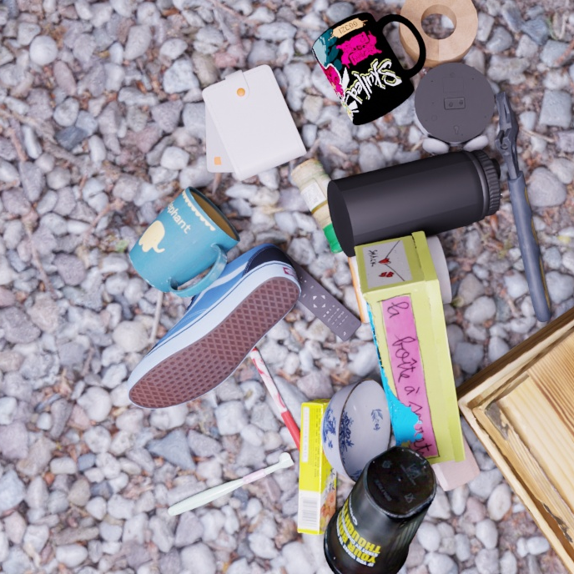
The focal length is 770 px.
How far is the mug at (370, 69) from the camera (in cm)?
88.2
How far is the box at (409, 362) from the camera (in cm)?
79.9
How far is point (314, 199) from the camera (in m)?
0.875
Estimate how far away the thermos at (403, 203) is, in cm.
85.7
